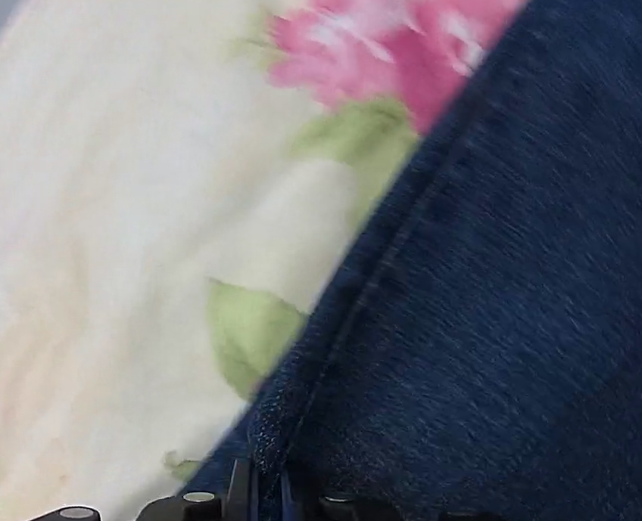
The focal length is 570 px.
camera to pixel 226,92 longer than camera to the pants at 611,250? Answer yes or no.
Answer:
yes
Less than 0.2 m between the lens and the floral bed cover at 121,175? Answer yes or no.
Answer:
no
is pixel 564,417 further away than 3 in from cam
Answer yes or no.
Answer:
yes
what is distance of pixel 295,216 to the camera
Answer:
Around 19.0 cm.
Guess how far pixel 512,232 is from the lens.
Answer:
About 13.5 cm from the camera.
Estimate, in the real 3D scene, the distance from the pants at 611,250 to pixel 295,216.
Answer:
10.4 cm
